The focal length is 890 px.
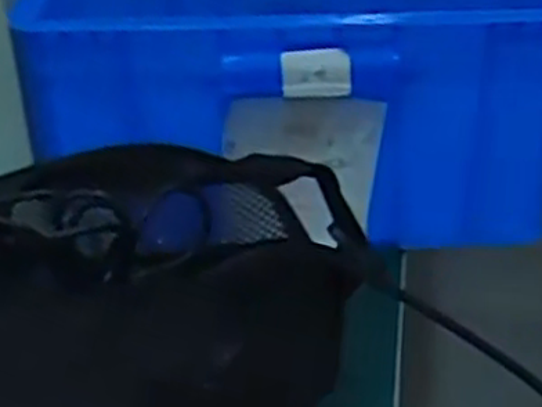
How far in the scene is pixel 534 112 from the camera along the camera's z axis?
1.897 ft

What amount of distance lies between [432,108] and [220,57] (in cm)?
14.4

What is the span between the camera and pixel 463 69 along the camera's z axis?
0.549 metres

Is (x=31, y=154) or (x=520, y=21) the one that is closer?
(x=520, y=21)

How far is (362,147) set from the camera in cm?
58.4

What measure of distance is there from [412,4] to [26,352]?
72.7 cm

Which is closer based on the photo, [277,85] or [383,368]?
[383,368]

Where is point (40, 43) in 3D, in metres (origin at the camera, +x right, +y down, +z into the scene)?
(-0.135, -0.094, 0.528)

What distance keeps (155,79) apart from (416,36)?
0.159m

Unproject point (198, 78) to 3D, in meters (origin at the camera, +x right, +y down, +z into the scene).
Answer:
(-0.043, -0.075, 0.537)

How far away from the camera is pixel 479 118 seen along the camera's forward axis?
0.584 meters

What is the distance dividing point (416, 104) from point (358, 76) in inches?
2.06

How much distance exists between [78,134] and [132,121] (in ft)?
0.123

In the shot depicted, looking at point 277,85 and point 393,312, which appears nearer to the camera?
point 393,312

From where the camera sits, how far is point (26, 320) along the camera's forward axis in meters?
0.390

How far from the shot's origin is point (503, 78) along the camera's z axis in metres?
0.553

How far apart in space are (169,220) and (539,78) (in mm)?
275

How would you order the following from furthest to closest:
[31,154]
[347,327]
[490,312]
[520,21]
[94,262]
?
[490,312] → [31,154] → [520,21] → [347,327] → [94,262]

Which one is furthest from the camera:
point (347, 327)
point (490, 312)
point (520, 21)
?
point (490, 312)

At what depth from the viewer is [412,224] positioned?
65.3 cm

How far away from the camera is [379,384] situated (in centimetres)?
44.7

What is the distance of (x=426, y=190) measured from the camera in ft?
2.074

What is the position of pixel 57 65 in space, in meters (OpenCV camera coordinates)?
(-0.127, -0.082, 0.538)
